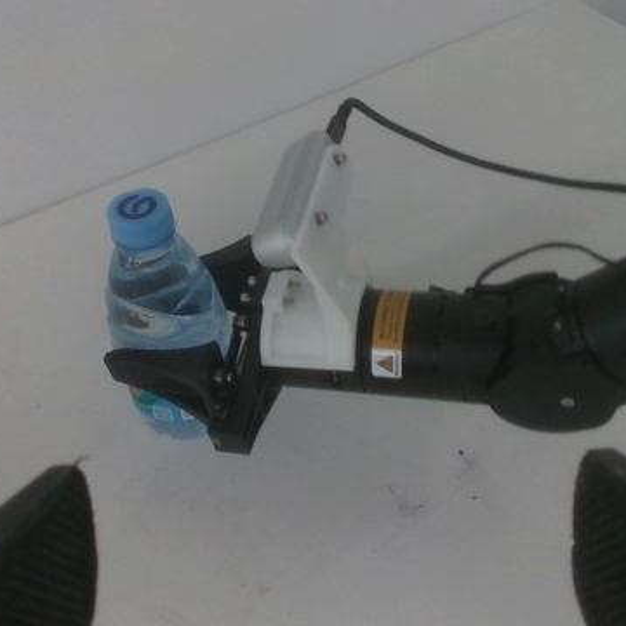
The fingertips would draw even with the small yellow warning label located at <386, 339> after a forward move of 9.6 inches.
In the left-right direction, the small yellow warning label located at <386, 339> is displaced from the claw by 1.3 inches to the right.
